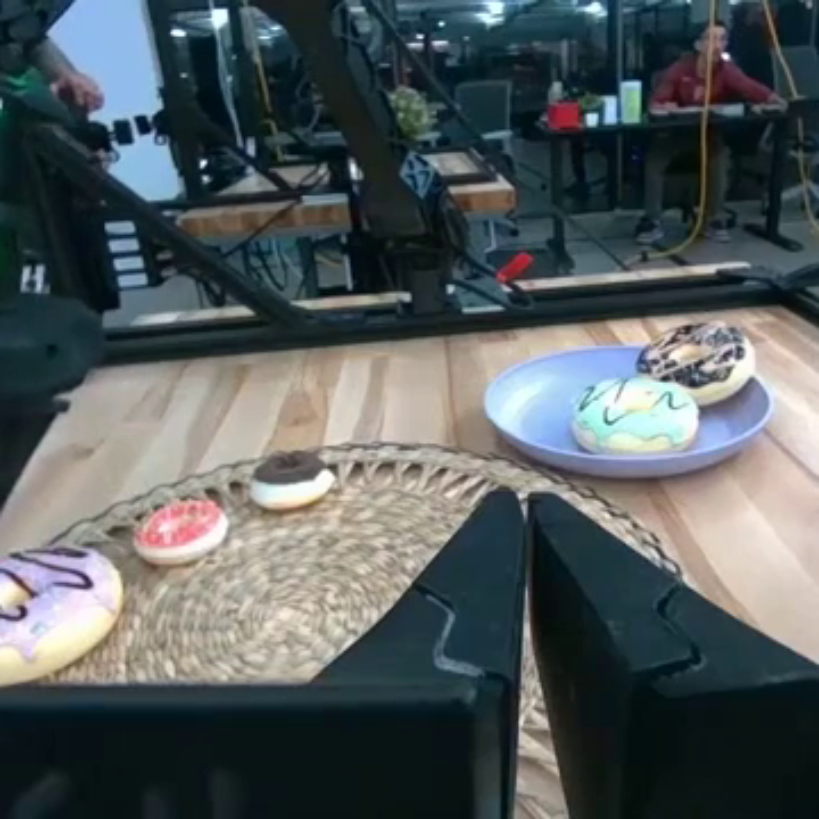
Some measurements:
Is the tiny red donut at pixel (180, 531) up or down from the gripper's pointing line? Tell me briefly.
Move the gripper down.

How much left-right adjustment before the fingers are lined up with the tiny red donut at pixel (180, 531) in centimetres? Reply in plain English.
Roughly 16.8 cm left for the tiny red donut at pixel (180, 531).

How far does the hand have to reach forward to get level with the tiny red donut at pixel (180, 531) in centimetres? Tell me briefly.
26.0 cm.

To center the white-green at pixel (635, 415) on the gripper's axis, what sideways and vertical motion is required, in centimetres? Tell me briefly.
It's 9.5 cm right and 11.1 cm down.

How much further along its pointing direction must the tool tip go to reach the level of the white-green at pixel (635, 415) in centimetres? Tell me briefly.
34.3 cm more.

